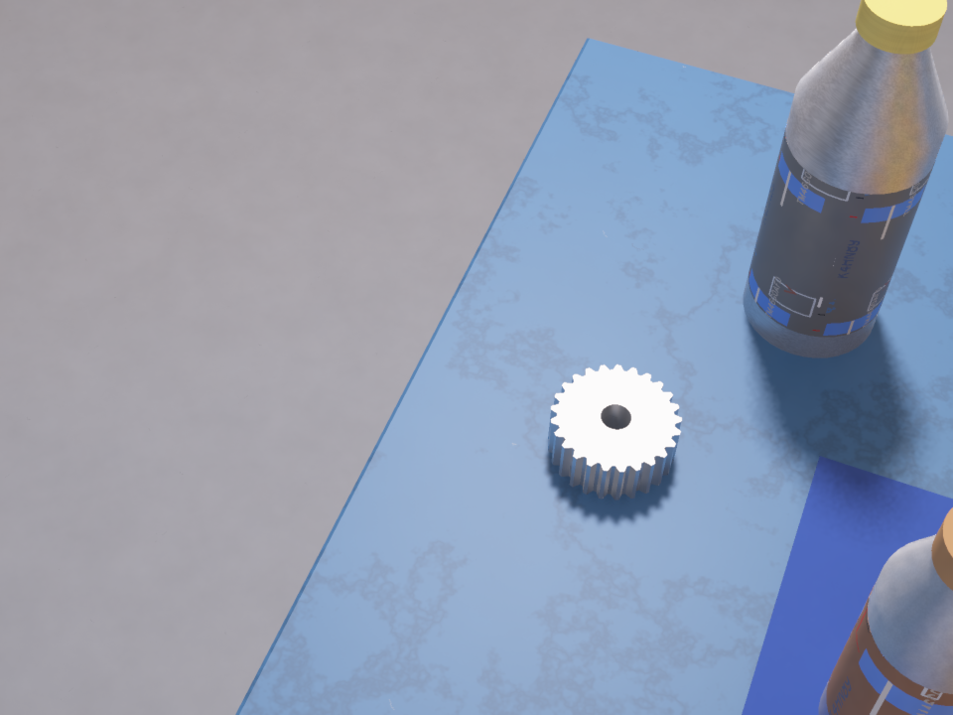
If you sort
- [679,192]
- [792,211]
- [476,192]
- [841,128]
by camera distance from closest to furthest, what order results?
1. [841,128]
2. [792,211]
3. [679,192]
4. [476,192]

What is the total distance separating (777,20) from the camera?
7.098ft

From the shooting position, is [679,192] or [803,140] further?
[679,192]

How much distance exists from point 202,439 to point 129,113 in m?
0.553

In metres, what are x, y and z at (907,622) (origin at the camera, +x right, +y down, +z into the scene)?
(0.135, 0.083, 0.467)

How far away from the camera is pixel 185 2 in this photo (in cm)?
215.8

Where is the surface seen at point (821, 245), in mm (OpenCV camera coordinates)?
(140, -45, 604)

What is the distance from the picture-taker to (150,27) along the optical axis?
6.966 ft

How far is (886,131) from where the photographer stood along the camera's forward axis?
55.7cm

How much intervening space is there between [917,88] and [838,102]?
1.14 inches

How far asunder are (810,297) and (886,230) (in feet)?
0.155

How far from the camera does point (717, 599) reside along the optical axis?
0.585 meters

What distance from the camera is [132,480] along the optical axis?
1659 mm

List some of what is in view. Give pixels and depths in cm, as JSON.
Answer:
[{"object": "gear", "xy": [613, 432], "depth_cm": 60.6}]

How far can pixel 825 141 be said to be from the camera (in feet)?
1.859

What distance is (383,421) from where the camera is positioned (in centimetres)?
171.6

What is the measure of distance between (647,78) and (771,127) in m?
0.069

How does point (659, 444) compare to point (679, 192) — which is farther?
point (679, 192)
